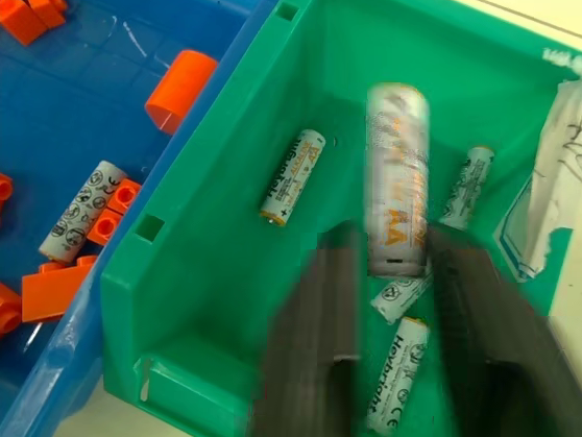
camera depth of the blurred battery (inches) = 4.0
the blurred battery width estimate (inches) = 0.6
